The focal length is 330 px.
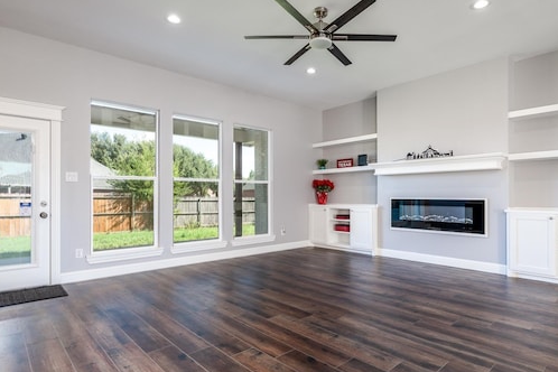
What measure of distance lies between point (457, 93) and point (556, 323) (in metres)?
3.39

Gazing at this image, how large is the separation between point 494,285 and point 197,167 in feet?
15.0

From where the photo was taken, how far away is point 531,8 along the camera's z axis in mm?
3177

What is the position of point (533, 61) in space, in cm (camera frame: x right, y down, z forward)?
(349, -171, 429)

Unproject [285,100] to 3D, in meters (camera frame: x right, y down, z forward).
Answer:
(0.14, -1.71, 6.63)

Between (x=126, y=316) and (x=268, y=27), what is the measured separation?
10.8 feet

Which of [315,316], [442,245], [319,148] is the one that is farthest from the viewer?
[319,148]

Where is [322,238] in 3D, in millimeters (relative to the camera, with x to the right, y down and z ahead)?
(914, 1089, 6801)

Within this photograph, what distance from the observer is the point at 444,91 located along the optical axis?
16.2ft

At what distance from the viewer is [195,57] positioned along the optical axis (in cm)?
467

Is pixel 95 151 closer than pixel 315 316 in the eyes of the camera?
No

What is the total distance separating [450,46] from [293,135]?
3414mm

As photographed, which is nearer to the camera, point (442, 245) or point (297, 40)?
point (297, 40)

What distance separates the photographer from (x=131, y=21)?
3740 mm

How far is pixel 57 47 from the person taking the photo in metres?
4.30

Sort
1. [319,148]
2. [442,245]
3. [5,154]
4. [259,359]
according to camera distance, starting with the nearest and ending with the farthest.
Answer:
[259,359]
[5,154]
[442,245]
[319,148]

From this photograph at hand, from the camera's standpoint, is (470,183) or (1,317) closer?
(1,317)

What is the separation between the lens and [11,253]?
13.2 ft

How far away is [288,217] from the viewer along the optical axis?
6672 millimetres

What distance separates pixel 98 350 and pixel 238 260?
10.4 feet

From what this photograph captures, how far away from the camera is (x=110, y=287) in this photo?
4.04 meters

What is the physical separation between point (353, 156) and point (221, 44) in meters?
3.59

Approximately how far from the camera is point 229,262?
17.6ft
